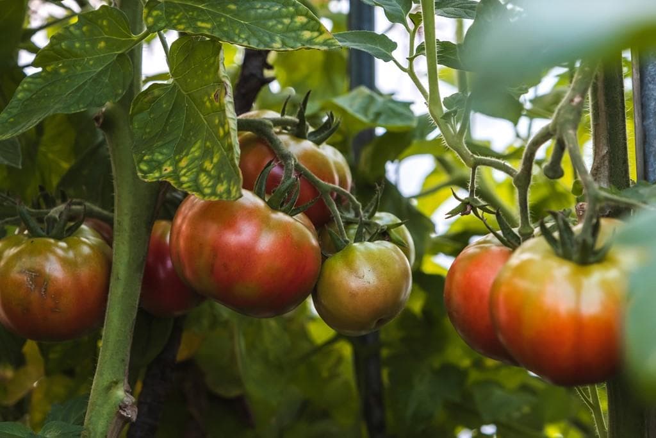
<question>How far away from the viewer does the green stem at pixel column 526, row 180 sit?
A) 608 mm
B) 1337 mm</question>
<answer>A)</answer>
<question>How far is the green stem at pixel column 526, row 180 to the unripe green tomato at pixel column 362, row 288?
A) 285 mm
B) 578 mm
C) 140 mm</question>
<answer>C)</answer>
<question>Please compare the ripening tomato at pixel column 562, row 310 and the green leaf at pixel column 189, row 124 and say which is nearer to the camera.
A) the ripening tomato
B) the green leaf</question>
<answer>A)</answer>
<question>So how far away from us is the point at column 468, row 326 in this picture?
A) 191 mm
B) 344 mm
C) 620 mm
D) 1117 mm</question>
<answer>C)</answer>
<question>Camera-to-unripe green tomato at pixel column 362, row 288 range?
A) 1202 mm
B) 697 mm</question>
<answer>B)</answer>
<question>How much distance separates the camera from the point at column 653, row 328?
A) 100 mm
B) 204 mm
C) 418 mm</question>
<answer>C)</answer>
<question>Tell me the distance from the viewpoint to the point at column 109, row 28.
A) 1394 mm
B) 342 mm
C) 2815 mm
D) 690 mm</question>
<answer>D)</answer>
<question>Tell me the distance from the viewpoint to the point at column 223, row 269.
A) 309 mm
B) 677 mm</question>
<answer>B)</answer>
